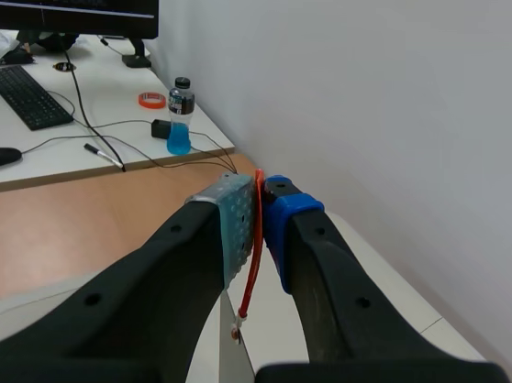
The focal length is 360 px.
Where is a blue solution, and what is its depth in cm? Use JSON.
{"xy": [179, 139], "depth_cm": 103.8}
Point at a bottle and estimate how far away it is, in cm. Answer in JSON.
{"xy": [181, 100], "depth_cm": 95.1}
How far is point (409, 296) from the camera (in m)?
0.542
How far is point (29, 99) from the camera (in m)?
1.064
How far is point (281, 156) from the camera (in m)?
0.986
